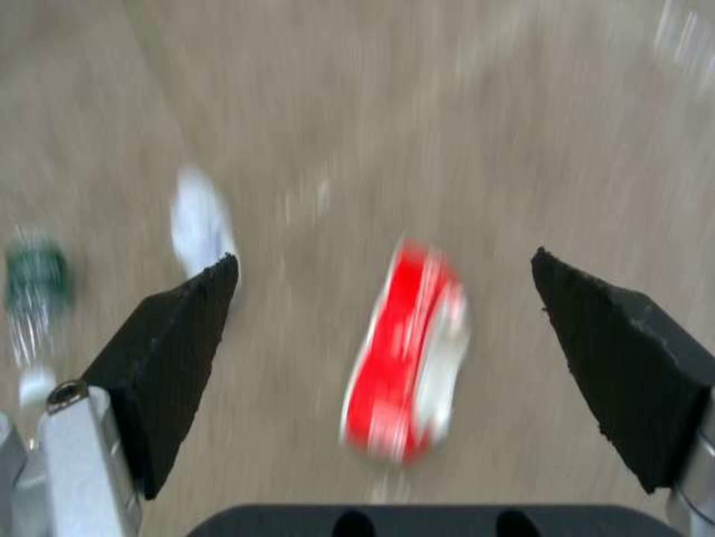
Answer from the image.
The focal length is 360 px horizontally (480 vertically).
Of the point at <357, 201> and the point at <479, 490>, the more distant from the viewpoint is the point at <357, 201>.
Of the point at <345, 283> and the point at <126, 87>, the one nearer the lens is the point at <345, 283>.
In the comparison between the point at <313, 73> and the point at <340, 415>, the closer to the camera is the point at <340, 415>.
